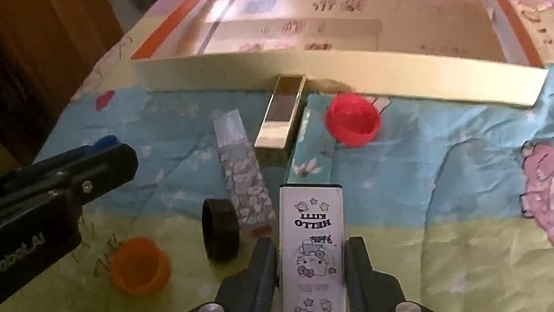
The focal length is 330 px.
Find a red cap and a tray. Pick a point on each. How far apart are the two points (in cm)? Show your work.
Red cap: at (352, 117), depth: about 18.4 cm
Tray: at (345, 72), depth: about 20.0 cm
Gap across the image: about 3.0 cm
Depth gap = 20.0 - 18.4 = 1.6 cm
Total distance = sqrt(gap across the image^2 + depth gap^2) = sqrt(3.0^2 + 1.6^2) = 3.4 cm
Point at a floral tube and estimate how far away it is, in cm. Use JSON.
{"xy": [243, 177], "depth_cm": 16.2}
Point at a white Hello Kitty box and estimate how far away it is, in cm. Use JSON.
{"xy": [313, 310], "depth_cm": 10.9}
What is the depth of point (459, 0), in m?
0.276
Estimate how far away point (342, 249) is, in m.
0.120
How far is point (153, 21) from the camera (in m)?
0.337
